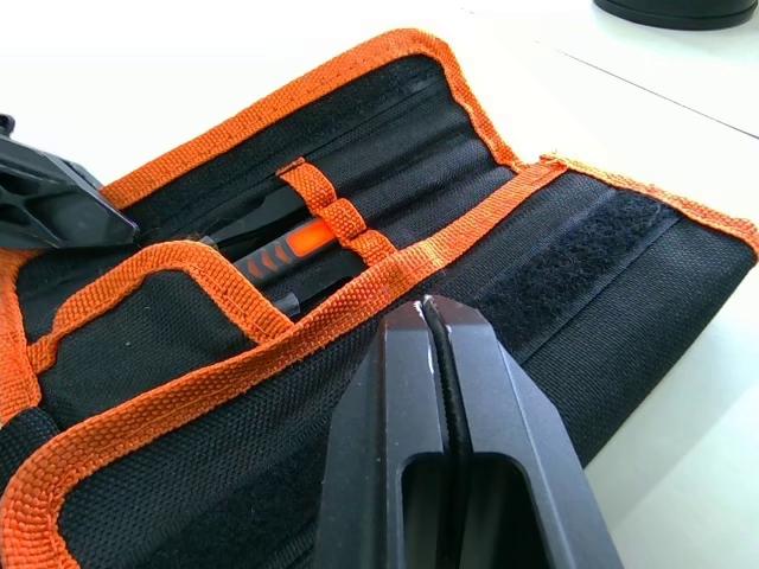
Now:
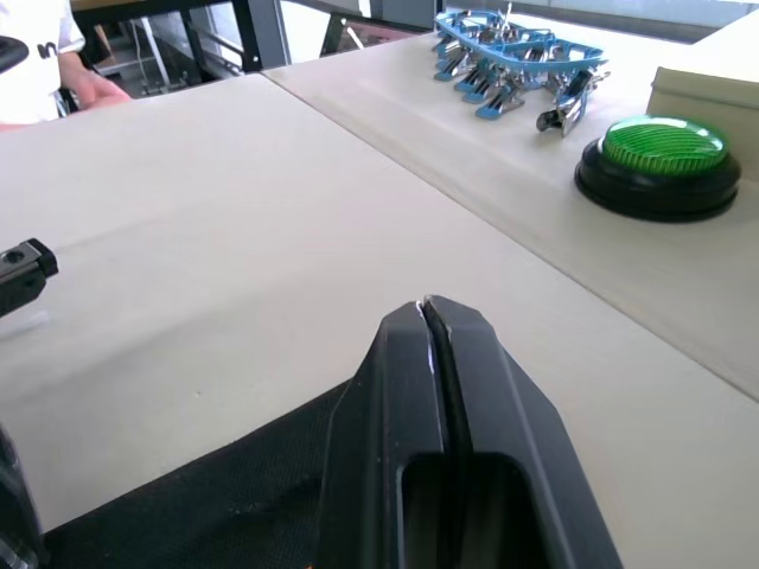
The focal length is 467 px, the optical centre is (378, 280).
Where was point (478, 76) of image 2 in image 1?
out of view
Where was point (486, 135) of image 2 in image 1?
out of view
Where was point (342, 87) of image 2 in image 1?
out of view
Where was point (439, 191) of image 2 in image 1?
out of view
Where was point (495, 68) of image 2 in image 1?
out of view
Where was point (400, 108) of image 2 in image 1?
out of view
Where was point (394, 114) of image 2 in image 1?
out of view
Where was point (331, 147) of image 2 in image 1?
out of view
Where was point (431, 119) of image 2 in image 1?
out of view
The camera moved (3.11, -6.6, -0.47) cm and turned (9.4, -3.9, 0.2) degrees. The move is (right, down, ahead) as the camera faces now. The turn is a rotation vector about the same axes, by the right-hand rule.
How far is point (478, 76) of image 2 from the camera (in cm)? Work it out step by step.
Same point in image 1: out of view, so can't triangulate
Depth ≈ 42.0 cm
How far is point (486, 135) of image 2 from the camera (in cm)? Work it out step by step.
Same point in image 1: out of view, so can't triangulate
Depth ≈ 35.1 cm
